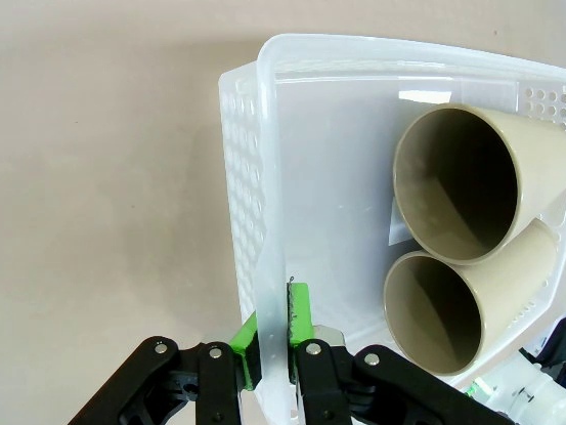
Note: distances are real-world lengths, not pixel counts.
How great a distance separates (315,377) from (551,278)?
0.293 meters

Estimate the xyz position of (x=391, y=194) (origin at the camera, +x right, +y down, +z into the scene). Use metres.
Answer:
(0.071, -0.012, 0.237)

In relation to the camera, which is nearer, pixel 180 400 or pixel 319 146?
pixel 180 400

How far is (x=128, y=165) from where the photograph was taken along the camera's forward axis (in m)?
0.178

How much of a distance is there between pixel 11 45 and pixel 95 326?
165 millimetres

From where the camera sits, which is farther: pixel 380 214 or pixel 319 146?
pixel 380 214

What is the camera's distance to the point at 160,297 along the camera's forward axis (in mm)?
208

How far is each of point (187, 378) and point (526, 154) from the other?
0.601 ft

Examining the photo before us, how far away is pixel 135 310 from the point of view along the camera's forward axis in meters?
0.205

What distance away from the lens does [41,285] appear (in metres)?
0.177

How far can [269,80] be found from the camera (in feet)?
0.343

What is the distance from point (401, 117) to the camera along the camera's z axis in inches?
8.72

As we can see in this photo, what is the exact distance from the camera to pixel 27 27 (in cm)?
13.4

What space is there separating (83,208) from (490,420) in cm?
19.5

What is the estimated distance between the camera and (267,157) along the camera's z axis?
11.1cm

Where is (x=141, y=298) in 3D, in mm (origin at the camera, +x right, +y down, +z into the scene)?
(-83, 51, 204)

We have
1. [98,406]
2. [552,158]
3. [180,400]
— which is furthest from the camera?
[552,158]
